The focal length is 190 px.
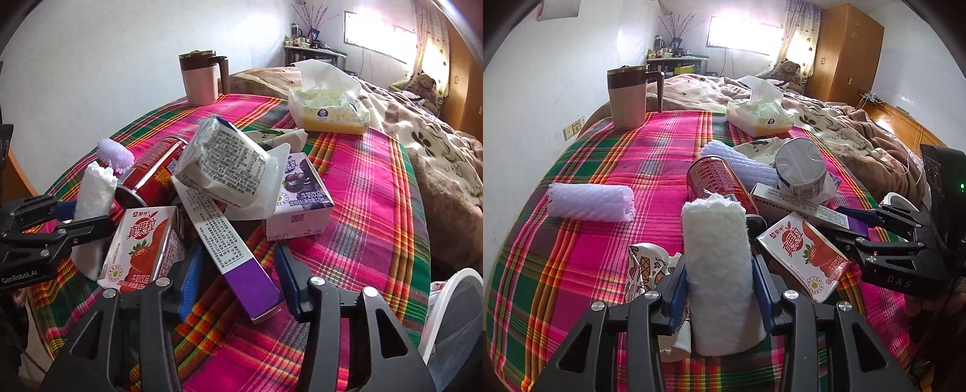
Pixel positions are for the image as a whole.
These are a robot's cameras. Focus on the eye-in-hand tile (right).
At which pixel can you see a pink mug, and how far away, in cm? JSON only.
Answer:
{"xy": [628, 96], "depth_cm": 27.1}

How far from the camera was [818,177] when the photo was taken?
141mm

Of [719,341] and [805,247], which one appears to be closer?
[719,341]

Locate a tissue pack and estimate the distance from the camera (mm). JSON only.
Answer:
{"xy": [761, 117], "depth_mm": 312}

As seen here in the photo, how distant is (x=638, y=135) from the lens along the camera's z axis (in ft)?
0.960

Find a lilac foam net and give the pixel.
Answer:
(591, 202)

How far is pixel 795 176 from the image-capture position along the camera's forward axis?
0.486 ft

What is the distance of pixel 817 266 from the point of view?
0.122 m

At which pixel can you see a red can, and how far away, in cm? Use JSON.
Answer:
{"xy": [715, 181], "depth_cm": 15.4}

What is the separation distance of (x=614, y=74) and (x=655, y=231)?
1.021 feet

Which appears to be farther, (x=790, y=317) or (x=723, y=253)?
(x=723, y=253)

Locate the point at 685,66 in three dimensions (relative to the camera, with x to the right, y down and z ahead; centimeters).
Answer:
(-46.9, -183.9, 177.5)

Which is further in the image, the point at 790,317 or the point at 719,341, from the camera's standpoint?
the point at 719,341

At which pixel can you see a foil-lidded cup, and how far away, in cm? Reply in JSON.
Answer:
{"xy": [801, 172], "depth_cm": 14.6}

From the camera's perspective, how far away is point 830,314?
6.4 centimetres

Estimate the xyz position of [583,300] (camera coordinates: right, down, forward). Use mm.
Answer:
(-112, 71, 106)

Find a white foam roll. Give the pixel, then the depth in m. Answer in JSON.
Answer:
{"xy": [719, 259], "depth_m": 0.096}

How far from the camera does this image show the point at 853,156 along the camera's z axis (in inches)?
22.41

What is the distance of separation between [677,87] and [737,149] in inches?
25.84

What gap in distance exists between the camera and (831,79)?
140.0 centimetres

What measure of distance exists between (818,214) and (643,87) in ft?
1.199

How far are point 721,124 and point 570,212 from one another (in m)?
0.327

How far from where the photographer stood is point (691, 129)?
12.90 inches
